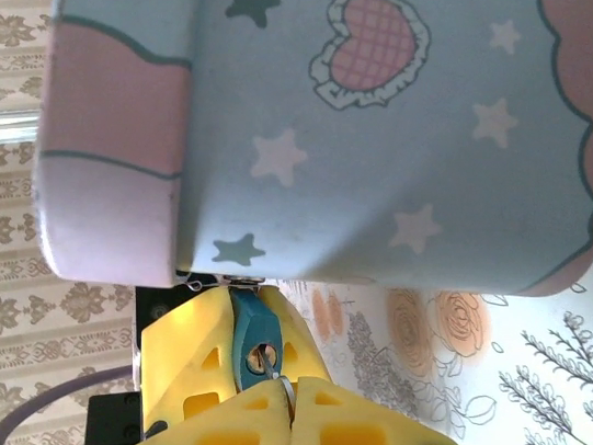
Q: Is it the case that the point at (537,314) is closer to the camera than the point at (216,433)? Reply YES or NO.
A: NO
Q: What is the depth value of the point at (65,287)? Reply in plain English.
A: 28 in, roughly.
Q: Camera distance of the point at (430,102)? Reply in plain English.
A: 3 in from the camera.
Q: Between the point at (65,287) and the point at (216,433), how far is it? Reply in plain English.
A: Best guess: 29 in.
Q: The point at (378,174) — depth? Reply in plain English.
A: 3 in from the camera.
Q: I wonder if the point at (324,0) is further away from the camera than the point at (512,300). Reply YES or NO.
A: NO
